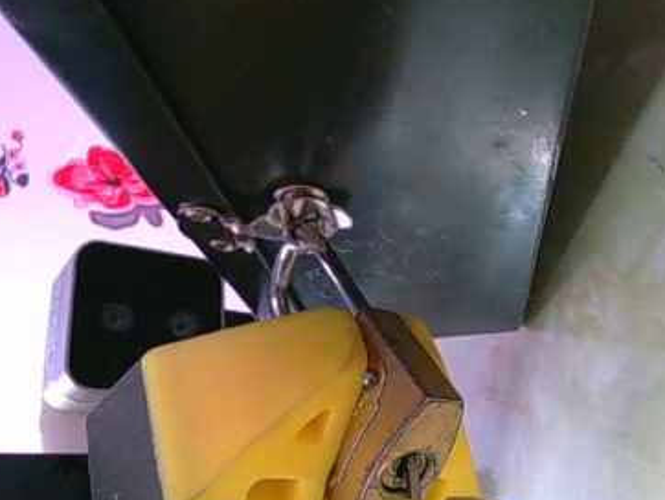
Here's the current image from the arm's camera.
### Between the painted box @ (375, 34) and the point at (498, 432), which is at greater depth?
the point at (498, 432)

### Not the pixel distance, the real one: how far is the painted box @ (375, 34) from the key @ (410, 475)? I need it in centimetres. Roughly is fine. Don't use digits.
seven centimetres

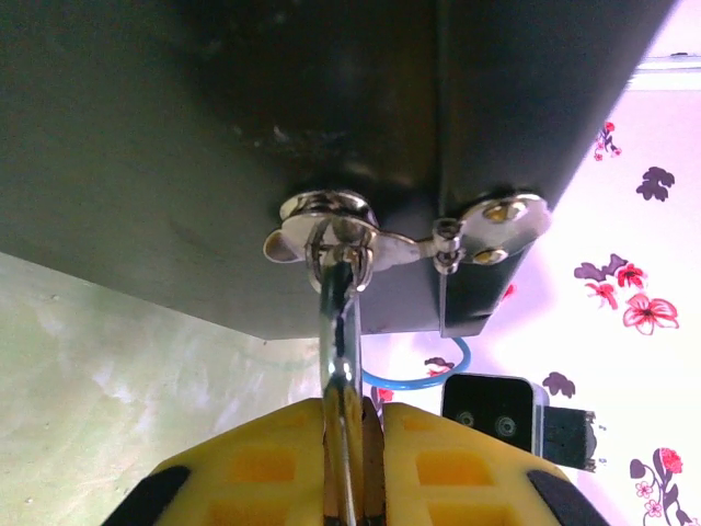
### Not the pixel distance, the real one: how far is the point at (566, 221) from the clasp @ (330, 225)? I need it in centimetres. Roughly is fine. Don't use digits.
sixty-eight centimetres

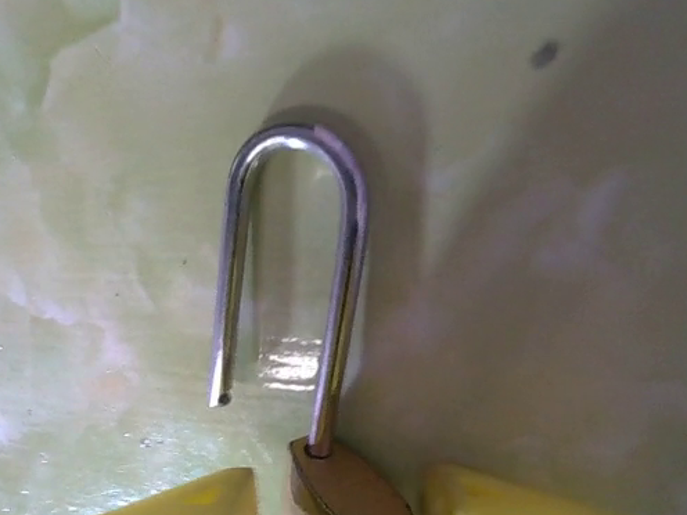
### Not the pixel distance, the real one: how far is the desk @ (51, 154) from the silvery shackle @ (356, 223)? I need it in centimetres. Roughly is fine. Don't use digits.
seven centimetres

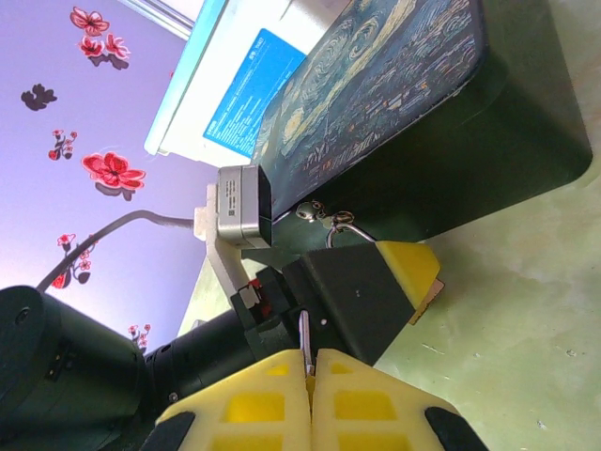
### Not the pixel distance, the real one: how far is the point at (179, 137) from the point at (72, 35)? I need it in centimetres. Roughly is fine. Don't use digits.
forty-five centimetres

